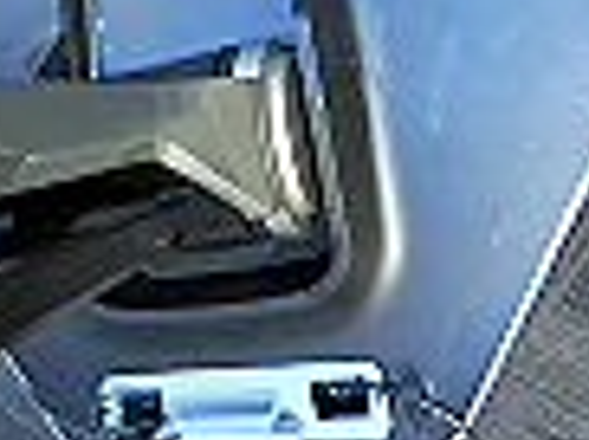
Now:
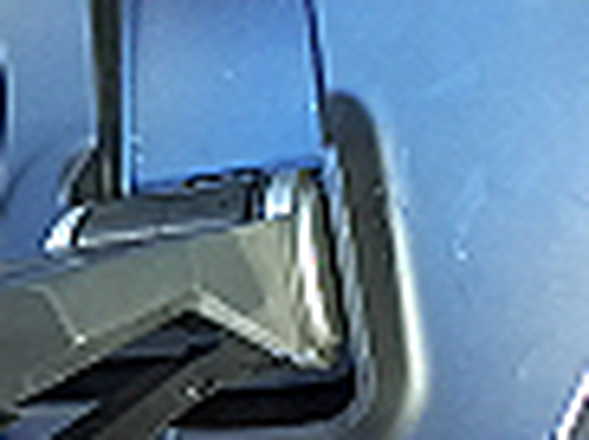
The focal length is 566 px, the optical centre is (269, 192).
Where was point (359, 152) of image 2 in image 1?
[332, 22]
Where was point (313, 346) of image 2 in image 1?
[287, 209]
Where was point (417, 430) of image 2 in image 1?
[395, 293]
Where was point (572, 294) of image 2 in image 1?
[546, 153]
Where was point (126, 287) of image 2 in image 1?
[80, 112]
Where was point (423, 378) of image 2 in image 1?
[399, 244]
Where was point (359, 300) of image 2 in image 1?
[333, 169]
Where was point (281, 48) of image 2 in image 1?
out of view
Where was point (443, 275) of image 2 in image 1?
[418, 143]
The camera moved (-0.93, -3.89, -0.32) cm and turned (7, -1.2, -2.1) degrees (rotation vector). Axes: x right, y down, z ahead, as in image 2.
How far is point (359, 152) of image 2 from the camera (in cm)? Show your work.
Match in image 1: (332, 22)
Lens distortion: small
With the camera's turn undone = (332, 22) rotated by (-7, 1.2, 2.1) degrees = (347, 97)
Parallax in y = 97 - 152 = -55 px
Pixels from centre = 97 - 192 = -95 px
Depth = (focal length * move down - pixels from centre * move ahead) / parallax = (566 * (-3.89) - (-95) * (-0.32)) / (-55) = (-2201.74 - 30.4) / (-55) = -2232.14 / (-55) = 40.6 cm
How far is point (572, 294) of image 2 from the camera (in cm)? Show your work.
Match in image 1: (546, 153)
Lens distortion: small
With the camera's turn undone = (546, 153) rotated by (-7, 1.2, 2.1) degrees = (561, 233)
Parallax in y = 233 - 294 = -61 px
Pixels from centre = 233 - 192 = 41 px
Depth = (focal length * move down - pixels from centre * move ahead) / parallax = (566 * (-3.89) - 41 * (-0.32)) / (-61) = (-2201.74 - (-13.12)) / (-61) = -2188.62 / (-61) = 35.9 cm
